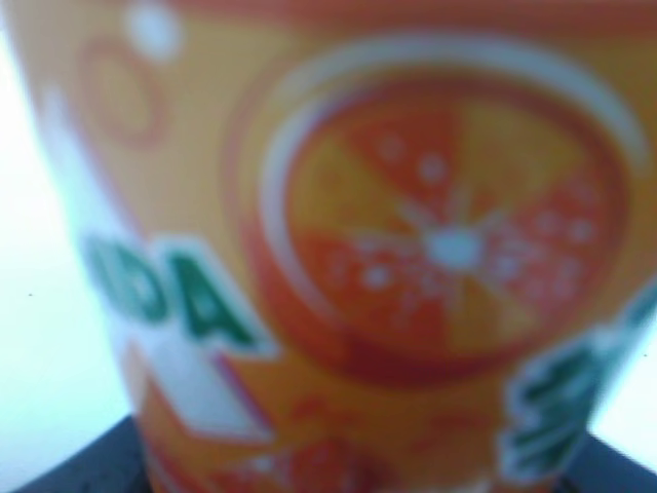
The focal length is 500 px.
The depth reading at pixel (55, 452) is 0.17 m.
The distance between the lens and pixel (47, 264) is 0.24 m.
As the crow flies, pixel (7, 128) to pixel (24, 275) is 0.15 m.
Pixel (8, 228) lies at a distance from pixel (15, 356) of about 0.09 m.
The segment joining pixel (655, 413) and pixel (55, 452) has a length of 0.20 m.
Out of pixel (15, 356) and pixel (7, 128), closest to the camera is pixel (15, 356).
